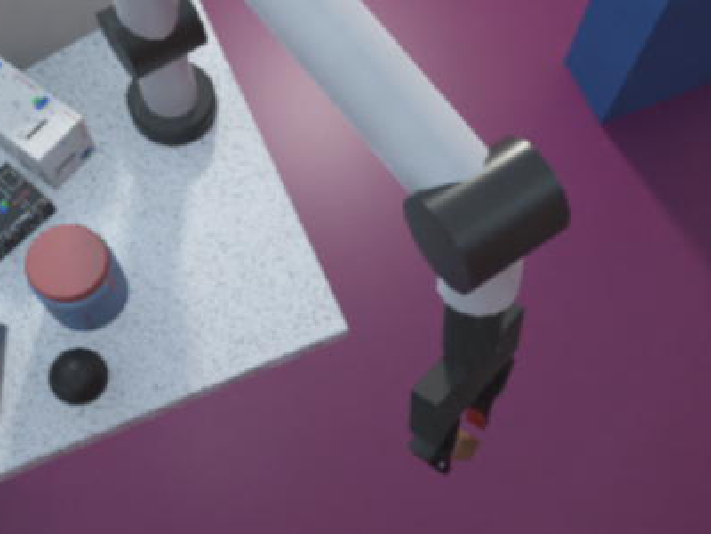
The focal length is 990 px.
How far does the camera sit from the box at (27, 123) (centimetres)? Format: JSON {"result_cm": 109.0}
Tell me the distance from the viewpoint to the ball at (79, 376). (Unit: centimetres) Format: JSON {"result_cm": 101.5}
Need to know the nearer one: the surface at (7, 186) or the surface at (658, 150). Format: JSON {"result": "surface at (7, 186)"}
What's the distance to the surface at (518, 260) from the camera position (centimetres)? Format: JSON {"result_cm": 65.6}
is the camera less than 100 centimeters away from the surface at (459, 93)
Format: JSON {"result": false}
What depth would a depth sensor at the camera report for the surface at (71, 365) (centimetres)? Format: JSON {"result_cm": 101.7}
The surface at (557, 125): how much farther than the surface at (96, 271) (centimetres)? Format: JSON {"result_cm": 119.1}
